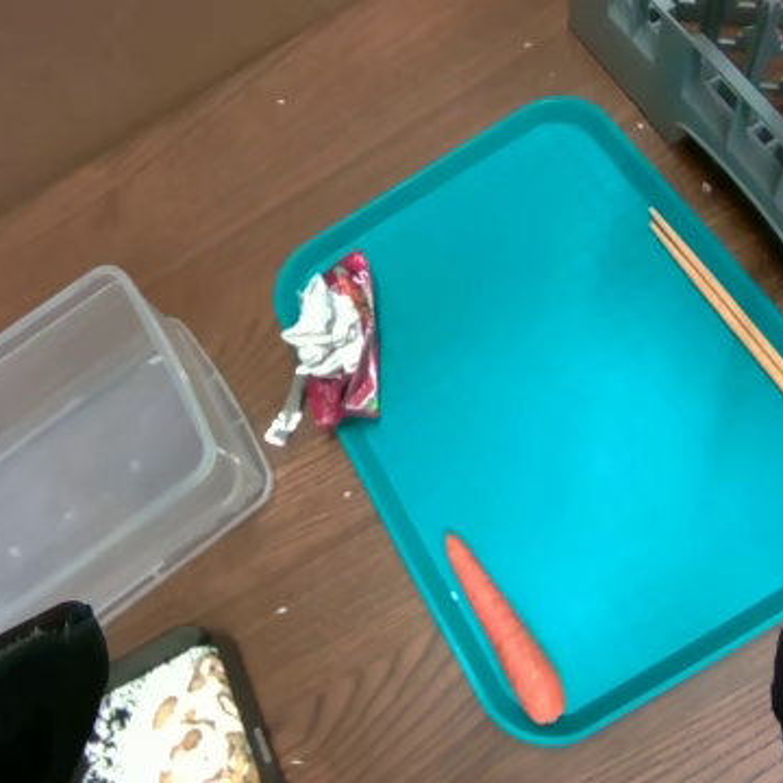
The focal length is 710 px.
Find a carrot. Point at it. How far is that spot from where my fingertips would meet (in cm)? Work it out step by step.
Where the fingertips would meet: pixel (435, 644), depth ~ 9.5 cm
Carrot: pixel (533, 677), depth ~ 42.5 cm
Ahead = object depth - fingertip depth = 42.5 - 9.5 = 33.0 cm
Right of the fingertips ~ 5.6 cm
Down from the fingertips ~ 13.7 cm
Straight-line distance = sqrt(ahead**2 + right**2 + down**2) = sqrt(33.0**2 + 5.6**2 + 13.7**2) = 36.2 cm
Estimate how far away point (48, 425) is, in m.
0.580
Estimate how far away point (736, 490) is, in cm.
45.8
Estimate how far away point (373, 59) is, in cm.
63.7
